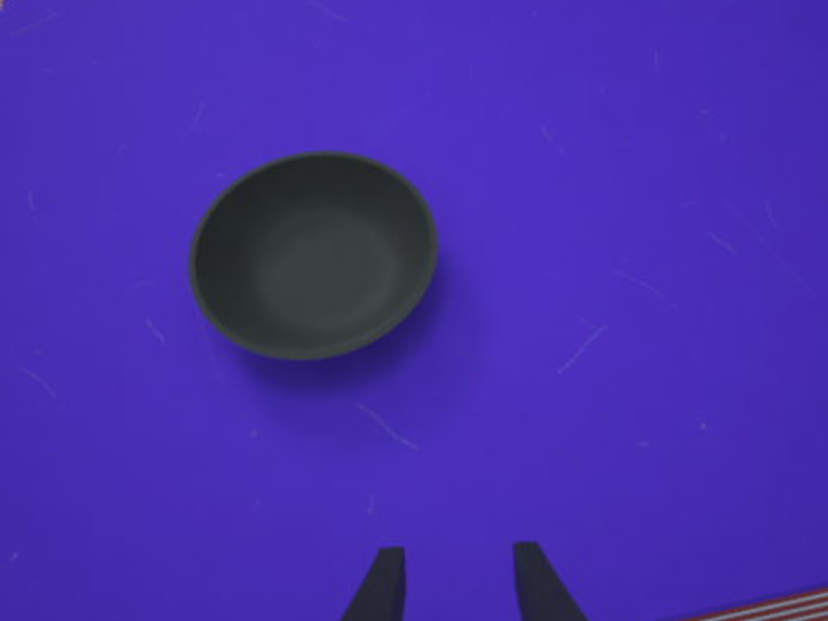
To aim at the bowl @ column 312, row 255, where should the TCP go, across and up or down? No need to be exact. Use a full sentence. The lateral and vertical move bringing the gripper in line with the bowl is 68 mm left and 84 mm up.
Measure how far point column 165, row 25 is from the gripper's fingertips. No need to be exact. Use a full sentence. The distance from the fingertips to point column 165, row 25 is 356 mm.
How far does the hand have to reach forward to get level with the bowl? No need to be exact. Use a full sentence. Moving straight along its axis, the tool tip reaches the level of the bowl after 117 mm.
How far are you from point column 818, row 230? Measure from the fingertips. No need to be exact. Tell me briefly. Point column 818, row 230 lies roughly 246 mm from the fingertips.
